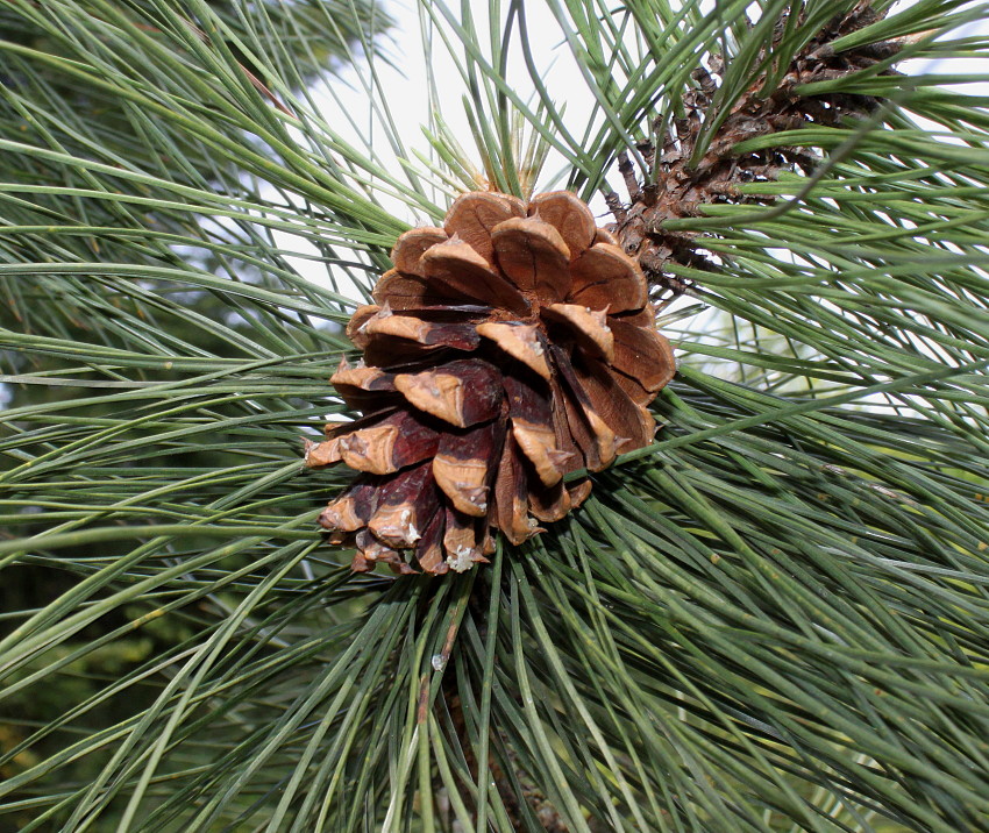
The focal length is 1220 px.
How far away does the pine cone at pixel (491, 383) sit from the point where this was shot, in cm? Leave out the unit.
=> 24.2
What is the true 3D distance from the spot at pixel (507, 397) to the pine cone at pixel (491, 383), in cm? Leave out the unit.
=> 0.4
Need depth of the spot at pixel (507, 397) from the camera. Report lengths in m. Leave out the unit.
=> 0.243
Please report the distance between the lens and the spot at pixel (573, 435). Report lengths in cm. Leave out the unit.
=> 24.5
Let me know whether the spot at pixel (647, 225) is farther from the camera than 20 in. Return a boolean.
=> false
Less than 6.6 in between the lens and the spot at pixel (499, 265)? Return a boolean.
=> false
